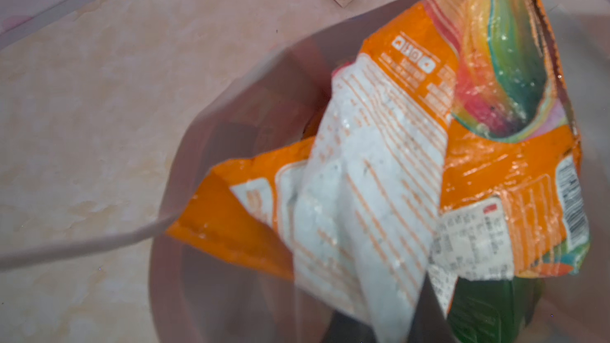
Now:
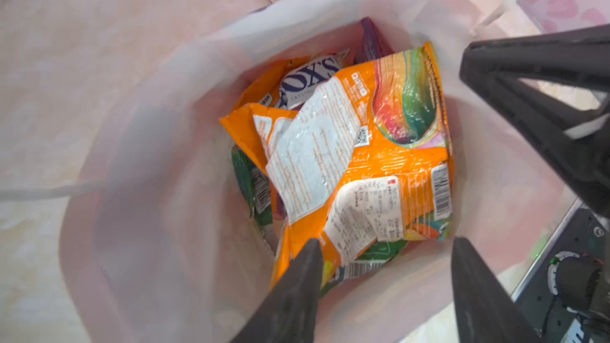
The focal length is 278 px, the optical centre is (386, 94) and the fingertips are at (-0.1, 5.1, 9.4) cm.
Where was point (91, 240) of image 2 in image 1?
[179, 285]
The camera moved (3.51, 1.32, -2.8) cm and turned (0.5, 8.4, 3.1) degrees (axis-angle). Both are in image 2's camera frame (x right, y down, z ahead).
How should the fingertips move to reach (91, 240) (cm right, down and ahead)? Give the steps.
Same point in image 1: (179, 285)
Lens distortion: small
Without the rotation = (179, 285) rotated by (-0.5, -8.4, -3.1) degrees = (119, 328)
Disparity in y = 328 - 240 = 88 px
Pixels from centre = 328 - 94 = 234 px
Depth = (focal length * move down - pixels from centre * move ahead) / disparity = (278 * 1.32 - 234 * (-2.8)) / 88 = (366.96 - (-655.2)) / 88 = 1022.16 / 88 = 11.6 cm
Right of the camera ~ -12.4 cm
Down from the camera ~ 5.7 cm
Offset = (right, down, depth) - fingertips = (-12.4, 5.7, 11.6) - (-0.1, 5.1, 9.4) = (-12.3, 0.6, 2.2) cm
Between the fingers? no
